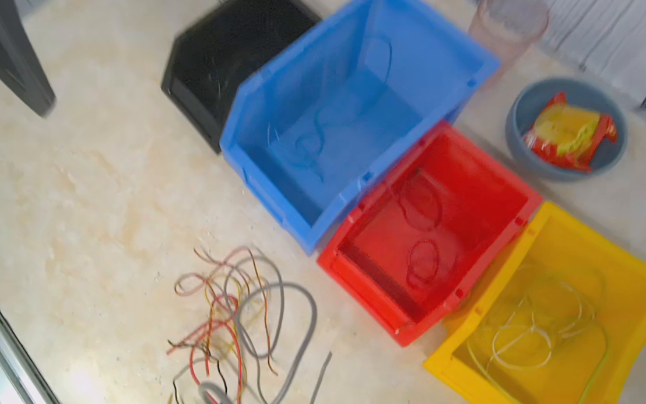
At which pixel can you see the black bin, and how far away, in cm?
(229, 39), 49.7 cm

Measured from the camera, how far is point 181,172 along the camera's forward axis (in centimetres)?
47.2

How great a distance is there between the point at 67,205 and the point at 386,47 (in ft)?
1.40

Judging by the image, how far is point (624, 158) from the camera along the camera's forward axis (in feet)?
1.74

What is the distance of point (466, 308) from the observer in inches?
15.13

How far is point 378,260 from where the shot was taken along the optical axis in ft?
1.48

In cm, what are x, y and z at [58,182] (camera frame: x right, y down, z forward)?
(-33.8, -2.5, 45.2)

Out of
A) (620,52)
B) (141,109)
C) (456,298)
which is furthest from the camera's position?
(620,52)

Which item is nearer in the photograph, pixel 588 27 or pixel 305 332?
pixel 305 332

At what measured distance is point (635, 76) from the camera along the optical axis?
1.810 ft

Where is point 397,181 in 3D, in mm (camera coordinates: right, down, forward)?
(72, -17, 430)

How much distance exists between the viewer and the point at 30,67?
17.9 cm

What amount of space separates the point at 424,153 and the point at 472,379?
210mm

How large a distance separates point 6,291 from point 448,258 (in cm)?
51.3

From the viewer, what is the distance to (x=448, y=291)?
384mm

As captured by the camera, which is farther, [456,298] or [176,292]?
[176,292]

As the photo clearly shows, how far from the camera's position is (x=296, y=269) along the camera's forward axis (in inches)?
17.49

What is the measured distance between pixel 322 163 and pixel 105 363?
330mm
